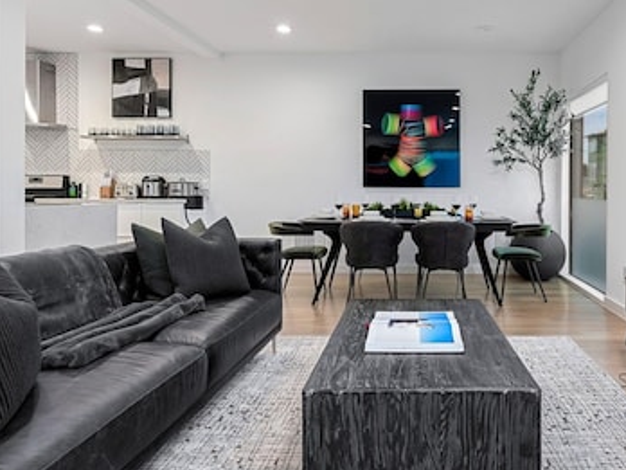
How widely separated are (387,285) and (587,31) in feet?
11.2

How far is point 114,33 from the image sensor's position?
662 cm

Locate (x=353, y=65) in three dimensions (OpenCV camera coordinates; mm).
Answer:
(531, -2158, 7080)

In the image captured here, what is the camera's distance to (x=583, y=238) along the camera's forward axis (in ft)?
19.7

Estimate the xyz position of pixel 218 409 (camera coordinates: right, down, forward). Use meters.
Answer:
(-0.43, 0.83, 2.90)

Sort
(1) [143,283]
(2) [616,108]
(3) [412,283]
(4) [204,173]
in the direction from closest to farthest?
(1) [143,283] → (2) [616,108] → (3) [412,283] → (4) [204,173]

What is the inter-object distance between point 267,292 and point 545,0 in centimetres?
362

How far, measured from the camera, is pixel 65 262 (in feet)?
9.30

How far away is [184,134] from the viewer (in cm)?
749

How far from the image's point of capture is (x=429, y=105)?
6.86 metres

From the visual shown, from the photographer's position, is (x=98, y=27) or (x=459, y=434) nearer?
(x=459, y=434)

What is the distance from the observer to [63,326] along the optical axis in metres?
2.64

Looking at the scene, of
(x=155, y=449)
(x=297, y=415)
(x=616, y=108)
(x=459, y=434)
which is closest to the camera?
(x=459, y=434)

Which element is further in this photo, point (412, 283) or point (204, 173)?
point (204, 173)

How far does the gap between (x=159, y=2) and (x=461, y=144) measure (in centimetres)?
370

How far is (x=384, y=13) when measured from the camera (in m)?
5.43

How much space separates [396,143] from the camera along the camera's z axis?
22.9 ft

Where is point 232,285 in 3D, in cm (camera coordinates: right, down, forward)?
(-44, 28, 344)

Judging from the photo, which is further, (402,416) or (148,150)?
(148,150)

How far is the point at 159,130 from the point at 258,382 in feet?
16.4

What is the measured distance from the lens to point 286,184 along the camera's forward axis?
7.36 m

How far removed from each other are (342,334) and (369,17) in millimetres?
4171

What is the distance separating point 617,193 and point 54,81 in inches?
270
